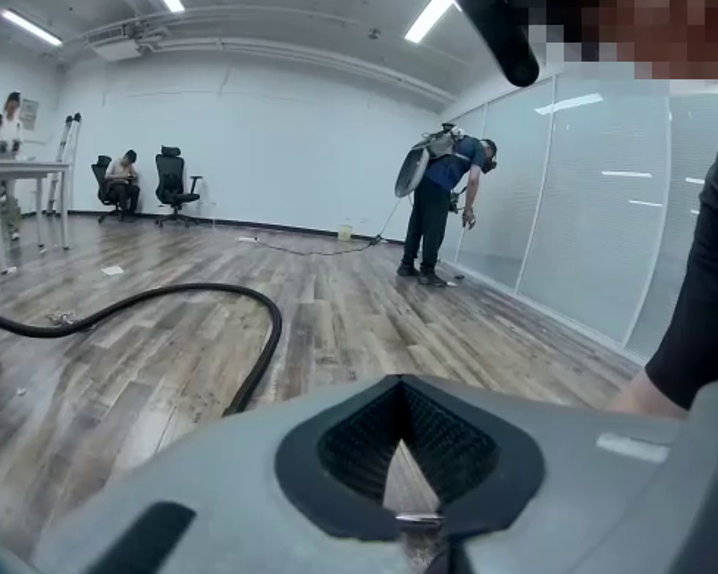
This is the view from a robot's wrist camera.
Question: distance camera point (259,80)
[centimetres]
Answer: 262.6 centimetres

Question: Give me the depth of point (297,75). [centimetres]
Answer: 270.1 centimetres

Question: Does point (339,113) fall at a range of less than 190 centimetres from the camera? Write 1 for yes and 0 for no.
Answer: 0

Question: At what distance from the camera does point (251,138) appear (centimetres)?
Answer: 296.4 centimetres

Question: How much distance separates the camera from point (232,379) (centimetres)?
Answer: 65.2 centimetres

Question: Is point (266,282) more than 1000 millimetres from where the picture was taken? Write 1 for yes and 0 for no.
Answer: 1

